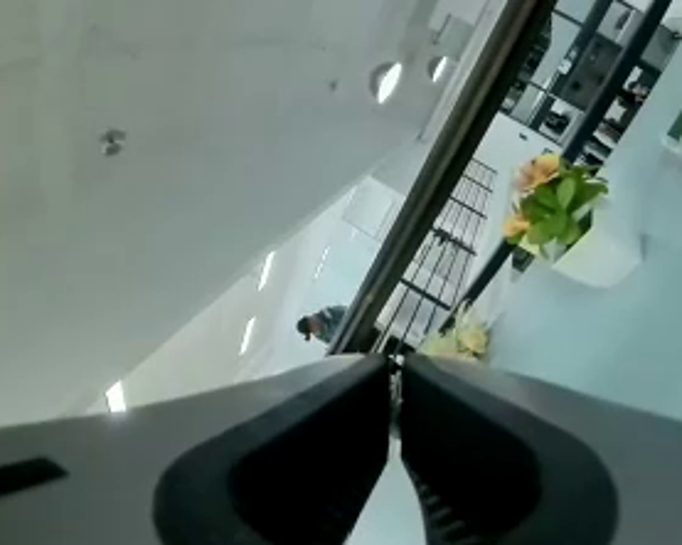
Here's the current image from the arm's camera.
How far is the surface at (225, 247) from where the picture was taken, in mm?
Around 3969 millimetres.
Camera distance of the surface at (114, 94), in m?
2.390 metres, roughly.
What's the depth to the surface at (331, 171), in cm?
Close to 521.0 centimetres.
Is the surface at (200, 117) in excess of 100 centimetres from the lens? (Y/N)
Y
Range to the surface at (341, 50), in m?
The depth is 4.254 metres.
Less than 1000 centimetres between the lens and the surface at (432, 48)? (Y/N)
Y
